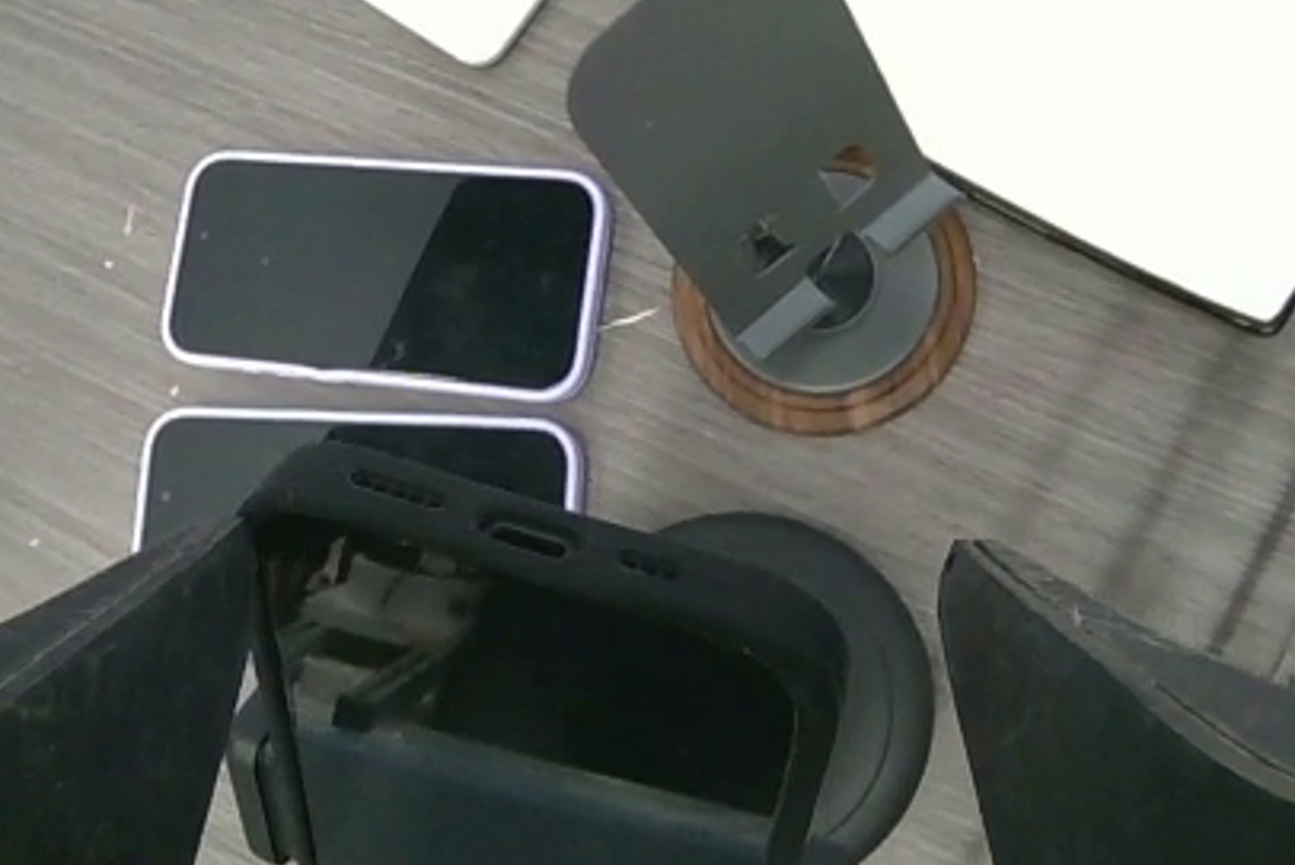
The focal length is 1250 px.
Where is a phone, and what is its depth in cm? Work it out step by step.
Location: (429, 276)
Opposite edges: (376, 383), (395, 164)
Size in pixels = sqrt((395 - 376)^2 + (383 - 164)^2) = 220 px
Actual size ≈ 7.4 cm
Distance from the camera = focal length * actual size / size in pixels = 1250 * 7.4 / 220 = 42.0 cm
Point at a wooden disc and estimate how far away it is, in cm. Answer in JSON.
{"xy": [811, 416], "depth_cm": 37.9}
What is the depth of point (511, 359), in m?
0.397
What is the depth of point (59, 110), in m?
0.460
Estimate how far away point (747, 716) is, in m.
0.140
